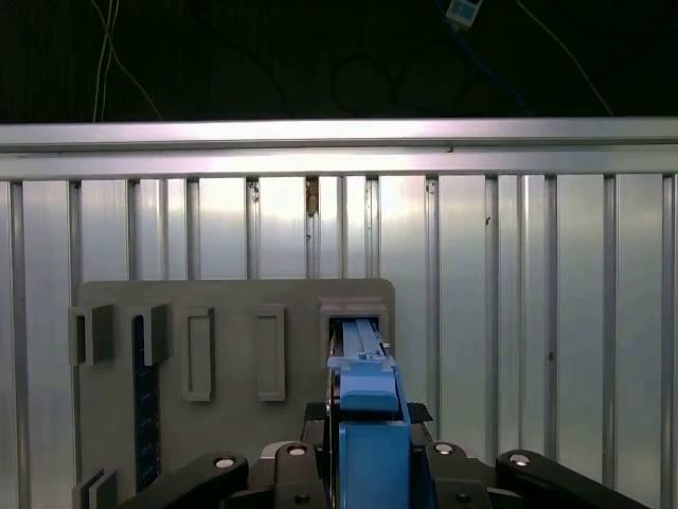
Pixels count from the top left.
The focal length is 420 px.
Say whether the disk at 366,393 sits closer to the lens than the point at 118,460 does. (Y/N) Y
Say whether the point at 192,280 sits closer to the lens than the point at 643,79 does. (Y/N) Y
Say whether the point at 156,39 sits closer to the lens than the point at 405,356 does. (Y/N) N
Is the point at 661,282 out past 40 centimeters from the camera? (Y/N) N
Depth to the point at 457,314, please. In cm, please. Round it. 28
